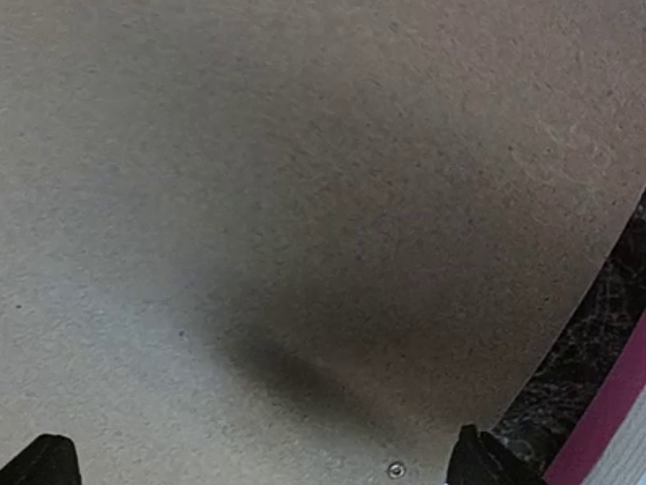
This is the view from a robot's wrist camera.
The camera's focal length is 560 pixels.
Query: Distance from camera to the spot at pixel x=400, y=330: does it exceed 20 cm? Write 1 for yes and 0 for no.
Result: 0
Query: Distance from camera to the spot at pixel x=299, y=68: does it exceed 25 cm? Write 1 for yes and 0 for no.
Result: 0
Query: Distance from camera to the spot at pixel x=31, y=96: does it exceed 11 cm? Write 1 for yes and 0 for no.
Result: 1
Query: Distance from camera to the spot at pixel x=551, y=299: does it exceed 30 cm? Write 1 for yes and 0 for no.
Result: 0
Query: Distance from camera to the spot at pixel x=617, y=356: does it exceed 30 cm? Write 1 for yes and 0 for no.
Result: 0
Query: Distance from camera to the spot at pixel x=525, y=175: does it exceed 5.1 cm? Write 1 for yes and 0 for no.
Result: 1
